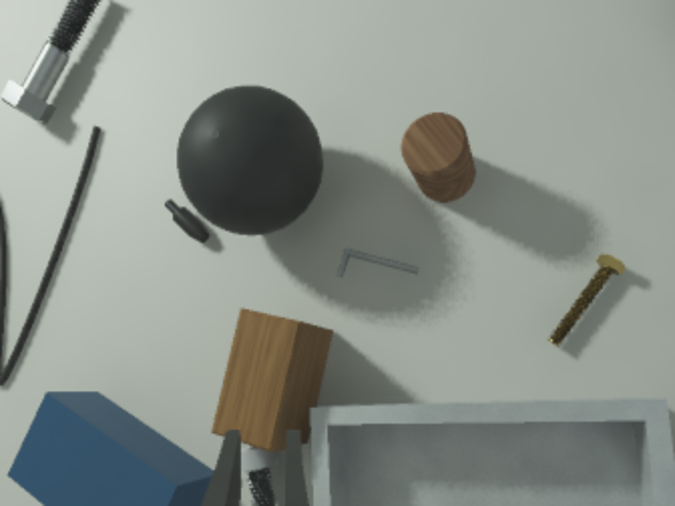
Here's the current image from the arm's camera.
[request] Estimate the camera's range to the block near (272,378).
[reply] 9.5 inches.
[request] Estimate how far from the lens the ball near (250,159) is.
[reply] 9.6 inches.
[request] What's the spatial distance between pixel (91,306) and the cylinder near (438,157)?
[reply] 8.2 inches.
